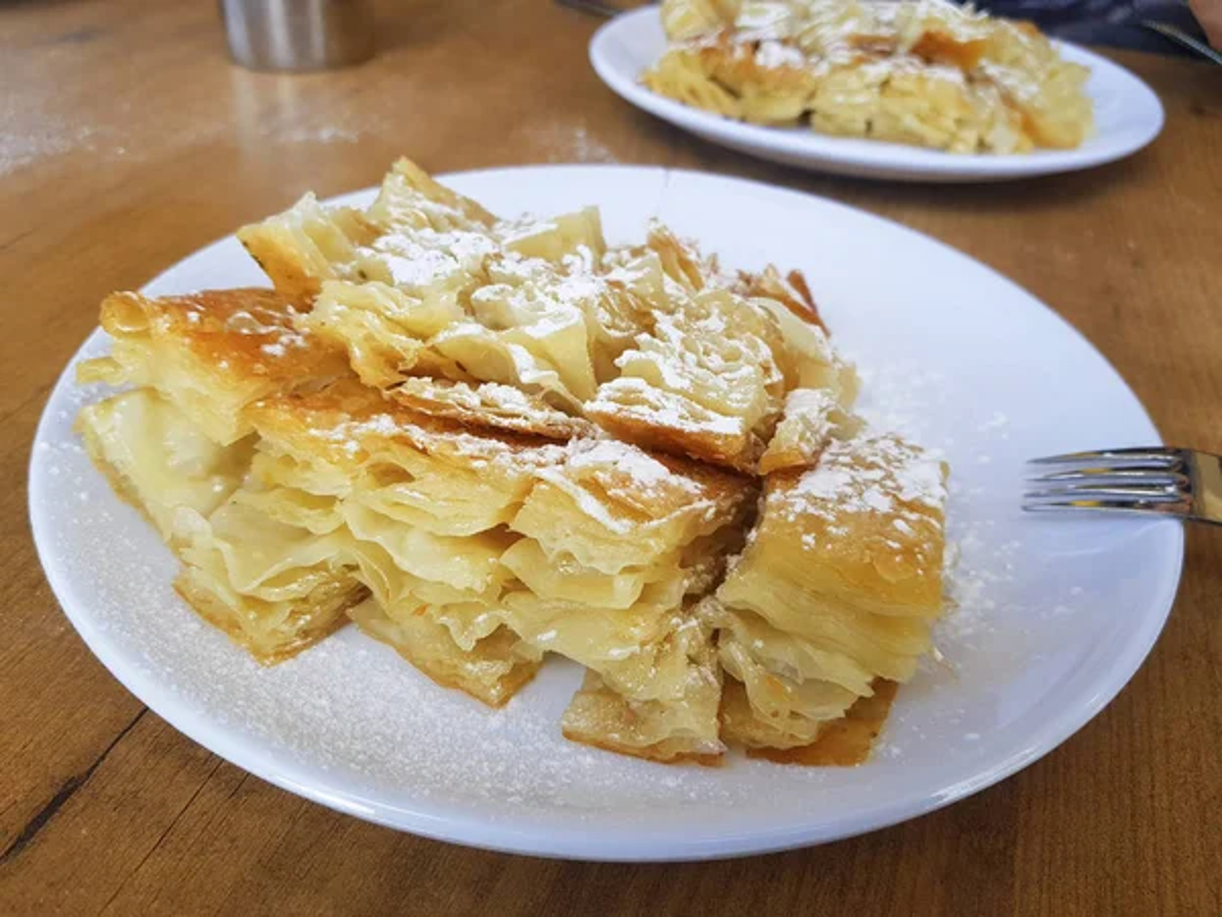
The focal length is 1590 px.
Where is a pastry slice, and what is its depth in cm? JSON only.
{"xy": [829, 587], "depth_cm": 33.5}
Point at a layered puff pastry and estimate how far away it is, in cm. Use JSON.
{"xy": [532, 473], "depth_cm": 34.3}
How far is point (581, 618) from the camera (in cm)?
34.6
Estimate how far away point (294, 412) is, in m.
0.354
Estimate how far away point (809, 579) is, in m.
0.335
